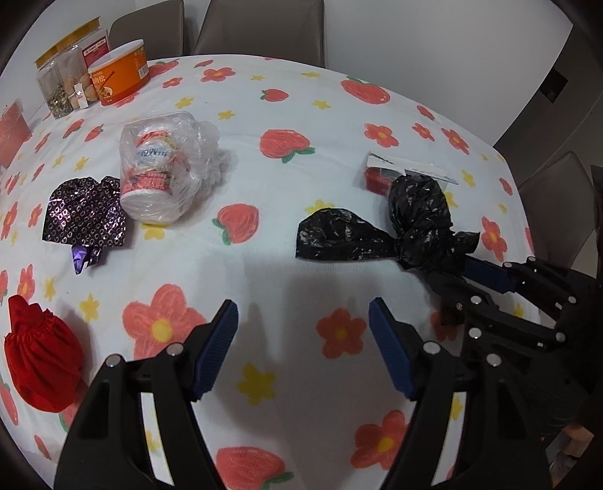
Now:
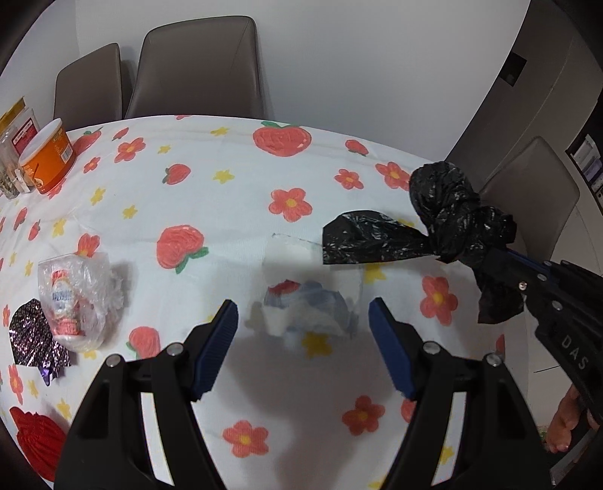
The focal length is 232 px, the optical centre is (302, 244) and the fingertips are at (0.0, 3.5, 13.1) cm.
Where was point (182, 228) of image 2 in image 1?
[287, 132]
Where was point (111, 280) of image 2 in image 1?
[216, 153]
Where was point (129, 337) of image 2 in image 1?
[218, 213]
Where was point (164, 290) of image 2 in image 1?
[268, 174]
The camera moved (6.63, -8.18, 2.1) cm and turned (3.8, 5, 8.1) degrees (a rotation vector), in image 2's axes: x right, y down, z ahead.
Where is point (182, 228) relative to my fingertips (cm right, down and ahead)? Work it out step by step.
Same point in image 1: (287, 132)
Lens distortion: too large to triangulate
Depth by eye ~ 20.6 cm
Right of the camera ~ -11.8 cm
Down from the camera ~ -1.6 cm
From the fingertips = (right, down, depth) - fingertips = (-11.8, -1.6, 20.6) - (0.0, 3.5, 13.1) = (-11.8, -5.1, 7.5) cm
Would closing now pinch that exact spot? no
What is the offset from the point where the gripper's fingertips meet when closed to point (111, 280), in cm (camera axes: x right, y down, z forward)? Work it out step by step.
Same point in image 1: (216, 153)
Lens distortion: too large to triangulate
Depth by eye ~ 14.3 cm
Right of the camera ~ -16.0 cm
Down from the camera ~ 3.0 cm
From the fingertips = (right, down, depth) - fingertips = (-16.0, 3.0, 14.3) - (0.0, 3.5, 13.1) = (-16.0, -0.5, 1.2) cm
Would closing now pinch that exact spot? no
